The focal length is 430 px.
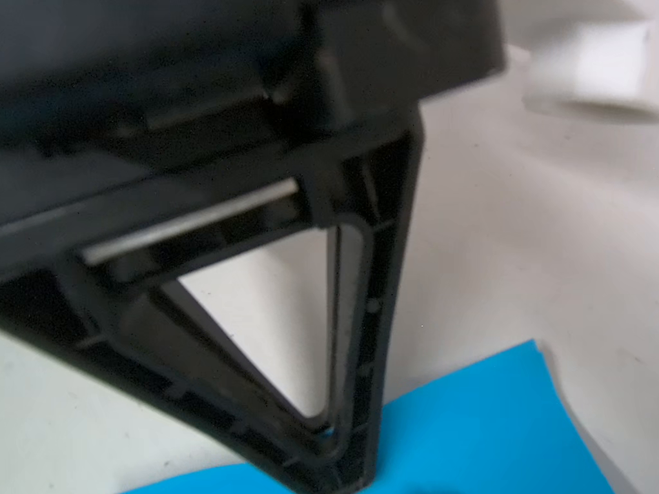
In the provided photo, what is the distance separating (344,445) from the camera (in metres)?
0.091

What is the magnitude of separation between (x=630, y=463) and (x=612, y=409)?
0.013 metres

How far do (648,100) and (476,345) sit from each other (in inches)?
2.75

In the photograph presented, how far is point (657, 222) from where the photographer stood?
0.423ft

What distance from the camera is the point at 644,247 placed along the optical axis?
0.124 metres

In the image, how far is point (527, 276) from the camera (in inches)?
5.02

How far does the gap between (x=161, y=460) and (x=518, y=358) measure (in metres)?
0.099

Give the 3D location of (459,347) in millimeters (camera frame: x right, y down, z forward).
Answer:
(38, 27, 119)

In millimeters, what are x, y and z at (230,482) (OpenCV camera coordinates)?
(-24, 56, 111)

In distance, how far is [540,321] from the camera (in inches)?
4.64

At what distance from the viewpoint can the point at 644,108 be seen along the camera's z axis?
0.257ft

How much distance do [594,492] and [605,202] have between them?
0.091 m

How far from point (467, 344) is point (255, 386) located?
6.2cm

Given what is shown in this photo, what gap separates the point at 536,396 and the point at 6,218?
109mm

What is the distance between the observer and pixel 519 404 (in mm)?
104

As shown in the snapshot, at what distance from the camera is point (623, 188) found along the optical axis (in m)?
0.140

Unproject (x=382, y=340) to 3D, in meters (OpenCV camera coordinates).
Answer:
(0.011, 0.017, 0.083)

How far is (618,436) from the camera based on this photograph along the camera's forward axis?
0.311 ft
